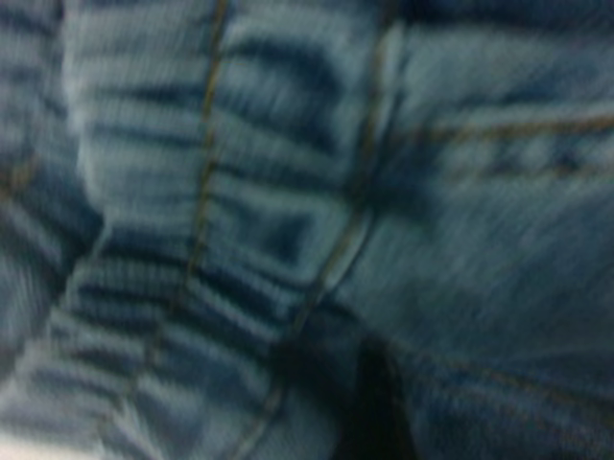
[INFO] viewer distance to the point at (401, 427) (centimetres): 10
